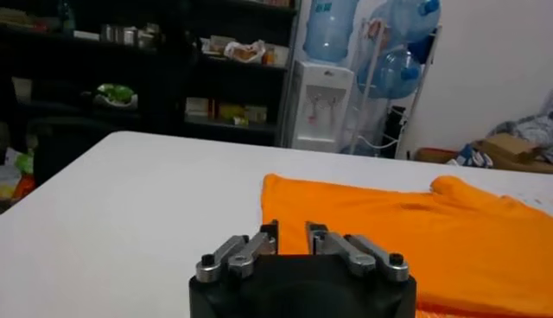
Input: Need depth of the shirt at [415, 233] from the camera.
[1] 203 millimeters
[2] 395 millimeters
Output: [2]
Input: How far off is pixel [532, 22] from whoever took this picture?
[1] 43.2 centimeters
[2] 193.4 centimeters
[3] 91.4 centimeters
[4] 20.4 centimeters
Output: [2]
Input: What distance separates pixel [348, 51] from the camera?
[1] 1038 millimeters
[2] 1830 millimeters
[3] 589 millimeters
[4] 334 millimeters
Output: [2]
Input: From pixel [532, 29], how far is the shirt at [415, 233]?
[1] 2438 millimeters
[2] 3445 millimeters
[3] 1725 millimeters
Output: [1]
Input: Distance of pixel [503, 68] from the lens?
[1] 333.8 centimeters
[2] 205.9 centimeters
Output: [2]
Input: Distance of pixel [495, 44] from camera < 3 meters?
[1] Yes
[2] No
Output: [1]
